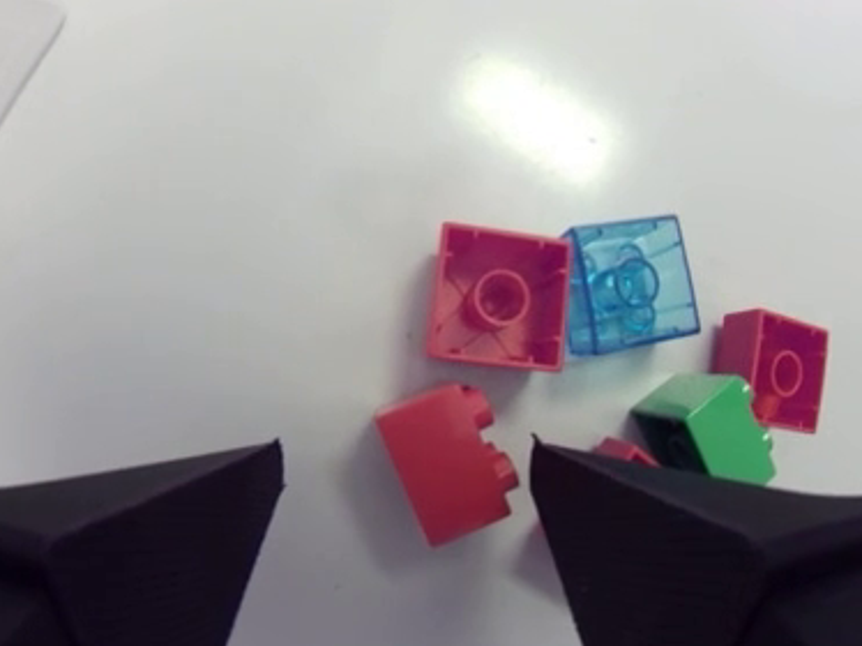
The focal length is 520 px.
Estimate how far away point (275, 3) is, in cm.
14.8
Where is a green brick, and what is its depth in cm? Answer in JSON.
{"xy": [701, 425], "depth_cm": 10.9}
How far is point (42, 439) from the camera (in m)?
0.135
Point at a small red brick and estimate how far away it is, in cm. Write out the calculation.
Position in the image: (445, 462)
Endpoints: (401, 482), (492, 443)
Size in the image = sqrt((492 - 401)**2 + (482 - 443)**2) = 99 px
Actual size ~ 2.1 cm
Depth = focal length * actual size / size in the image = 520 * 2.1 / 99 = 11.0 cm
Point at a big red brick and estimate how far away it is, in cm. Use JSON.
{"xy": [498, 296], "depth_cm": 12.5}
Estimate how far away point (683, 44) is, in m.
0.150
